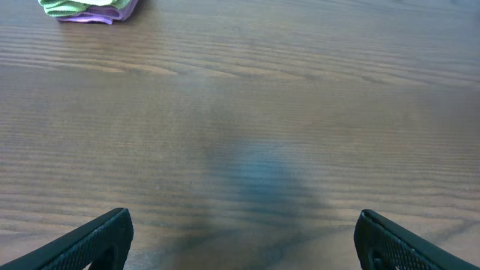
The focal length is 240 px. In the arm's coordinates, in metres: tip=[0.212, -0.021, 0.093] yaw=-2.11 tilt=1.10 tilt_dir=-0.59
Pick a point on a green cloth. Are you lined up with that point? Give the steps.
Green cloth: at (54, 10)
Where the gripper would land if it went straight down: (225, 265)
Gap right in the picture ≈ -0.238 m
Gap up in the picture ≈ 0.284 m
Picture right, in the arm's axes = (cos(yaw), sin(yaw)) = (cos(-2.11), sin(-2.11)) = (-0.513, -0.858)
Picture up, in the arm's axes = (-sin(yaw), cos(yaw)) = (0.858, -0.513)
Move = gap right · picture right + gap up · picture up = -0.238 · (-0.513, -0.858) + 0.284 · (0.858, -0.513) = (0.366, 0.059) m
New position = tip + move = (0.212, -0.021) + (0.366, 0.059) = (0.578, 0.038) m
Length of the move = √(0.366² + 0.059²) = 0.371 m
Lined up (within 0.02 m)? 0.371 ≥ 0.02, so no
